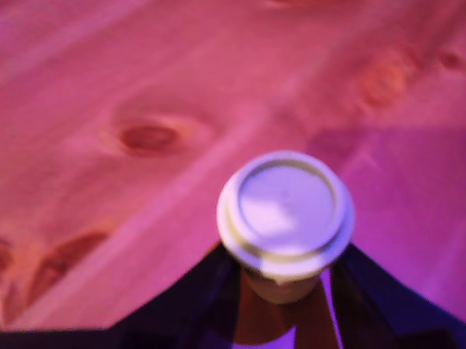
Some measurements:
Input: Does the coffee capsule near (285, 210) measure less than 2 centimetres from side to side?
Output: no
Input: need distance the coffee capsule near (285, 210) to the tabletop near (149, 64)
(Unit: centimeters) Roughly is fine. Don't use digits.
Output: twelve centimetres
Input: Next: the tabletop near (149, 64) or the coffee capsule near (285, 210), which is closer to the camera?
Output: the coffee capsule
